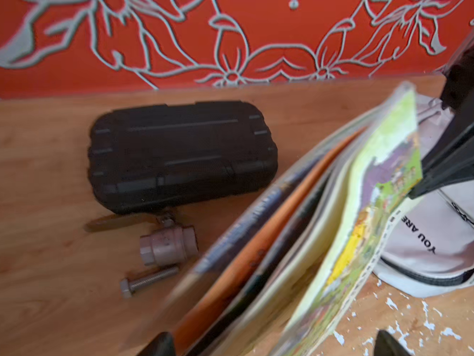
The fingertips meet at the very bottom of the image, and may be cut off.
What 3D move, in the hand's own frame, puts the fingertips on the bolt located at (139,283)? 158 millimetres to the left / 119 millimetres down / 158 millimetres forward
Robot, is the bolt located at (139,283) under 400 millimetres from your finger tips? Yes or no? yes
